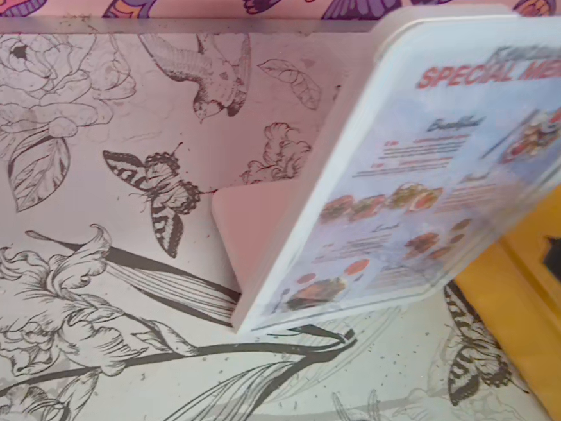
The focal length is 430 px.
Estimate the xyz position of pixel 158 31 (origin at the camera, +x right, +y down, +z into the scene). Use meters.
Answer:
(-0.116, -0.161, 0.395)

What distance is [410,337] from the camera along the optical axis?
0.376m

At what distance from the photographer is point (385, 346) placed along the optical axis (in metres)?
0.363

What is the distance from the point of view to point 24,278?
26.1 centimetres

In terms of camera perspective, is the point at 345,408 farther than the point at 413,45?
Yes

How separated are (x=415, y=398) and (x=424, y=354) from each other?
32 millimetres

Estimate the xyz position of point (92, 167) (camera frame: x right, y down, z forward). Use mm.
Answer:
(-147, -32, 313)

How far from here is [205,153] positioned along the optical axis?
0.363m

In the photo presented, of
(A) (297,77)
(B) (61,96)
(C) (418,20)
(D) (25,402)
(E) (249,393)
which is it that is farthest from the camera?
(A) (297,77)

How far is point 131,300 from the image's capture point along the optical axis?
0.290 m

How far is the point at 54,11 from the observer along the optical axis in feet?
1.203

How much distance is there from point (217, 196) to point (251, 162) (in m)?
0.045

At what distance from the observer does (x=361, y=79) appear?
171 mm

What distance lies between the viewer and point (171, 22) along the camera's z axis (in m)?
0.412

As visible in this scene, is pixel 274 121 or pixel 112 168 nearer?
pixel 112 168

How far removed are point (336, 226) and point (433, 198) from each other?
2.16 inches

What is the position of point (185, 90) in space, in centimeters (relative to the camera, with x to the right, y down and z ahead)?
(-8.6, -10.1, 37.9)

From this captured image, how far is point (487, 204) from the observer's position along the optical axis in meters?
0.293

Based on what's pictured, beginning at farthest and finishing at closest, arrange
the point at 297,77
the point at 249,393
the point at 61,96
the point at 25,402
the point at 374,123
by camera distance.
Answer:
1. the point at 297,77
2. the point at 61,96
3. the point at 249,393
4. the point at 25,402
5. the point at 374,123

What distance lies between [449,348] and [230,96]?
10.13 inches

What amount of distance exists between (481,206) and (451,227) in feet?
0.062

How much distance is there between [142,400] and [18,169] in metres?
0.181

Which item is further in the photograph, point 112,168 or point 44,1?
point 44,1
